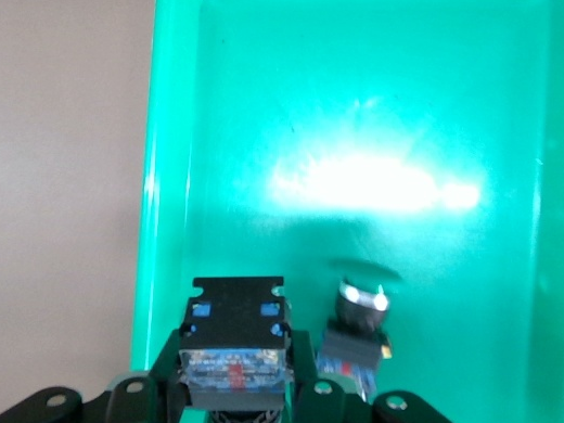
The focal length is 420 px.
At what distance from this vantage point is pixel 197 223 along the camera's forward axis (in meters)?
0.27

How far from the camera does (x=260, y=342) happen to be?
0.432 feet

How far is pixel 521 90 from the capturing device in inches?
9.67

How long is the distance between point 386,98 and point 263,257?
0.12 meters

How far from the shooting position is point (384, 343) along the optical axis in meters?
0.23

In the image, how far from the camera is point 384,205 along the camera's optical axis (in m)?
0.26

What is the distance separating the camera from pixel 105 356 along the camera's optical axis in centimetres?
28.0

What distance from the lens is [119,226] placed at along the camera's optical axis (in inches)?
10.94

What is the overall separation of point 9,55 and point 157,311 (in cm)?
21.2

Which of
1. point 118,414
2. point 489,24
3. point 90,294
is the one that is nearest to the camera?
point 118,414

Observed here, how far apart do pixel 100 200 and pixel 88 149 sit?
0.04 meters

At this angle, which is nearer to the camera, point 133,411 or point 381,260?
point 133,411

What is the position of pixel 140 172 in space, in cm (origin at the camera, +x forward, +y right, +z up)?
(27.6, -9.4, 2.6)

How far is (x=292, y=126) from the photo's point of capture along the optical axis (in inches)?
10.32

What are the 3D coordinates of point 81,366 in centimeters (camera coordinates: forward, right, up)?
(28.2, -13.6, -10.5)

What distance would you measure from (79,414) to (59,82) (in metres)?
0.25

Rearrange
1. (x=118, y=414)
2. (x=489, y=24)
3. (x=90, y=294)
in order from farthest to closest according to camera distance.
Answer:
(x=90, y=294) > (x=489, y=24) > (x=118, y=414)

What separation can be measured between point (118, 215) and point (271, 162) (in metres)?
0.11

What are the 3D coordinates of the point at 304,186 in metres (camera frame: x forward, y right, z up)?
(0.261, 0.014, 0.016)

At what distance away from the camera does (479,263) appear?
24.9cm

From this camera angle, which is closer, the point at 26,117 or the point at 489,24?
the point at 489,24

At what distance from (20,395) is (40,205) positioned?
13.4 centimetres
